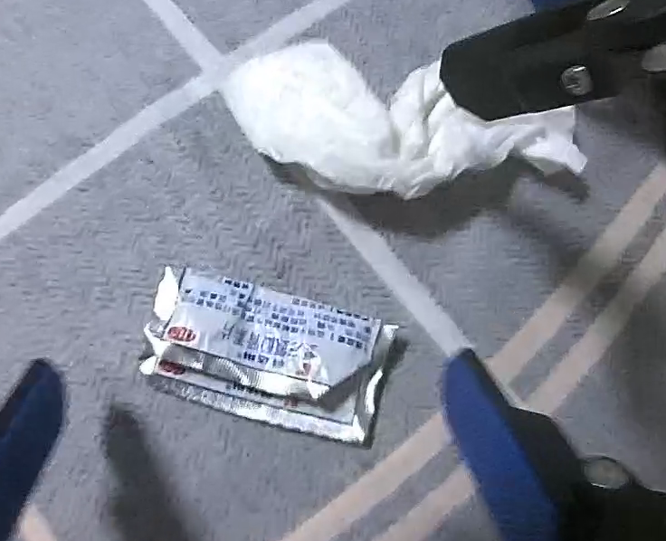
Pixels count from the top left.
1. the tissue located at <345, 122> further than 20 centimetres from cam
No
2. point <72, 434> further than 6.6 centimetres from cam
Yes
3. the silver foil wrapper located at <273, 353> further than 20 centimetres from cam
No
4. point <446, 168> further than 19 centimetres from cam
No
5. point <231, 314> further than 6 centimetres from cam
Yes
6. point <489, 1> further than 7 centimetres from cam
Yes
